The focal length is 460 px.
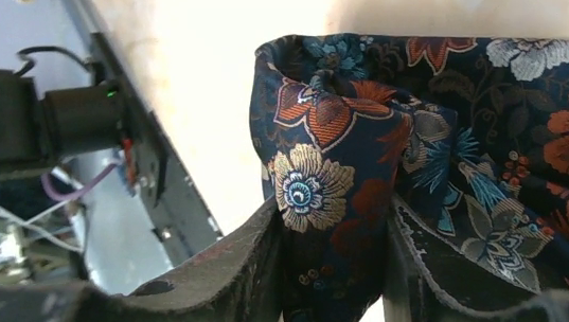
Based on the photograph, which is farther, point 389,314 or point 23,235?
point 23,235

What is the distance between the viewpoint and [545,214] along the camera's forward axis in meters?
0.11

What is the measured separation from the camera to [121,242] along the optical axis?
0.62 metres

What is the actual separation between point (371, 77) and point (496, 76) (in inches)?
1.56

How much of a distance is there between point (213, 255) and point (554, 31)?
103 mm

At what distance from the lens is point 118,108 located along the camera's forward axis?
0.45 meters

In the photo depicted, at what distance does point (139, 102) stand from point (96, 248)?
0.41 m

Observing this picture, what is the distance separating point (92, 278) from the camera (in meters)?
0.88

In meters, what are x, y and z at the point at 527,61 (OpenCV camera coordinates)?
(0.064, -0.026, 0.113)

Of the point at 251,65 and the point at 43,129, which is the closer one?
the point at 251,65

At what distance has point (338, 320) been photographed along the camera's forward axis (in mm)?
119

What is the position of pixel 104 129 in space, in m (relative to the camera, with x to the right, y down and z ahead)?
(-0.163, -0.029, 0.444)

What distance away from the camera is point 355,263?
0.11 metres

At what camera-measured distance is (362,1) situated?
0.17 m

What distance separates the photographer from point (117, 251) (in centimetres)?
64.9

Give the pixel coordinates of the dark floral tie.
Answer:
(555, 122)

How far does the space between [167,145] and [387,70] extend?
0.29 metres

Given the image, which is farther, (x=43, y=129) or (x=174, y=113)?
(x=43, y=129)
